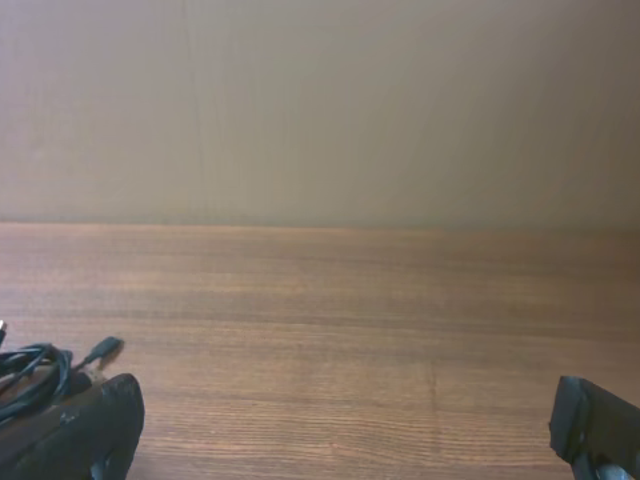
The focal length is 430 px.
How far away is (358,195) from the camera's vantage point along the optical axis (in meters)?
0.630

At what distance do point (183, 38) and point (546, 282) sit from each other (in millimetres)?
540

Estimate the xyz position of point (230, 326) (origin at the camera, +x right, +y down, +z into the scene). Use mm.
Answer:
(-86, 84, 430)

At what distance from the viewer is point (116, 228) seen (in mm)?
649

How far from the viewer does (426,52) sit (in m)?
0.541

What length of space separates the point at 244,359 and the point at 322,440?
0.111 meters

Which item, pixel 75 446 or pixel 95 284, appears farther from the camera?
pixel 95 284

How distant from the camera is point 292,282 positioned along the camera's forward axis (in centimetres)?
50.2

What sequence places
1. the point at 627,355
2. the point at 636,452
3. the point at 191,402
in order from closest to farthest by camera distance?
1. the point at 636,452
2. the point at 191,402
3. the point at 627,355

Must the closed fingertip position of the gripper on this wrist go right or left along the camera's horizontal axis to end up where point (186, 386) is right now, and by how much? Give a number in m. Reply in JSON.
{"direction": "left", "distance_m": 0.115}

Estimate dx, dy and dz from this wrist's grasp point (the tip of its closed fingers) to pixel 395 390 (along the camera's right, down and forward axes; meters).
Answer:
(0.054, 0.087, 0.251)

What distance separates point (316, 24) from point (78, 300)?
0.423 m

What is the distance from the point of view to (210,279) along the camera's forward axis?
51.1 cm

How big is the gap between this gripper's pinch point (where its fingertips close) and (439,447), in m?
0.241

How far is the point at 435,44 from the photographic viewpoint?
0.535 meters

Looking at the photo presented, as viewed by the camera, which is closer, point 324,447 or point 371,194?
point 324,447

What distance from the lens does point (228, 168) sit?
2.070 feet

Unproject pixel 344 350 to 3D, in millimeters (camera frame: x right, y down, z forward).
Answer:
(23, 100, 392)

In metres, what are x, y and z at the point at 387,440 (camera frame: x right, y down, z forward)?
(0.048, 0.142, 0.303)

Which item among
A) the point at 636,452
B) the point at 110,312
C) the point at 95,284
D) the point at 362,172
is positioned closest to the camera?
the point at 636,452

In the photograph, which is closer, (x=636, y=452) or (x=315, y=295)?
(x=636, y=452)

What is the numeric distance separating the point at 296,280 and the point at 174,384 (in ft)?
0.606

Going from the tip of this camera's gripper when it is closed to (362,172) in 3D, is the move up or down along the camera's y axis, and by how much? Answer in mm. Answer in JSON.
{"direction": "up", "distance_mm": 131}

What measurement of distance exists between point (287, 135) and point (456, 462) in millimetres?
454

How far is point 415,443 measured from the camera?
0.299 m

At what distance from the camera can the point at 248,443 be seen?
307 mm

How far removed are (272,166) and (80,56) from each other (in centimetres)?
28.1
